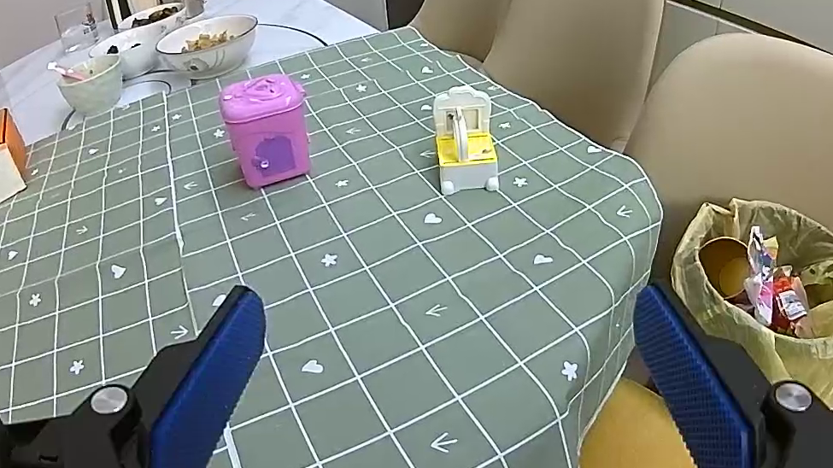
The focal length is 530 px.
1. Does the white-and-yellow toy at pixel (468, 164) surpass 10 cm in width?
No.
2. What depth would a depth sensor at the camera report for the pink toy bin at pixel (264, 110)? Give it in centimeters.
Approximately 46.7 cm.
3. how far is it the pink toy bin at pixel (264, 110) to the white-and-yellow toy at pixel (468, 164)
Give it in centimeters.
Approximately 19.7 cm.
